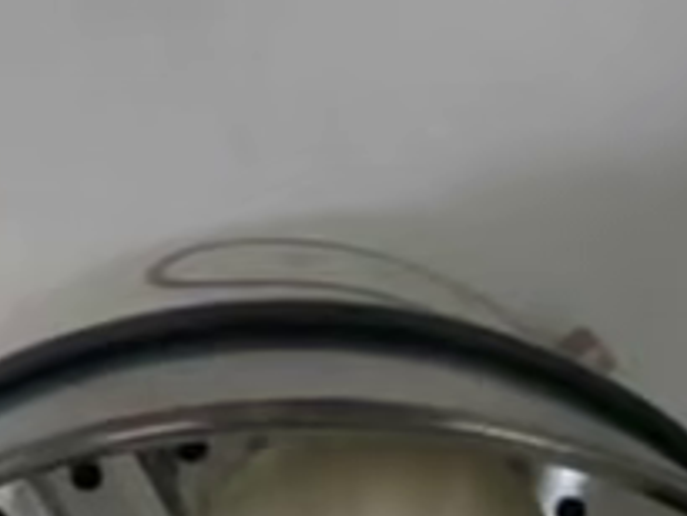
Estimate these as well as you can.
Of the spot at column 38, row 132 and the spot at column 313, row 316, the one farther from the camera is the spot at column 38, row 132.
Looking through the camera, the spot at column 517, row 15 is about 38 cm away.
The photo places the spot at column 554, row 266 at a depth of 39 cm.
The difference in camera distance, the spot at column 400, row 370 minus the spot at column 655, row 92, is -18 cm.
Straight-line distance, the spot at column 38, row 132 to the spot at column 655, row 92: 21 cm.
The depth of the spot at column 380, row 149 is 38 cm.
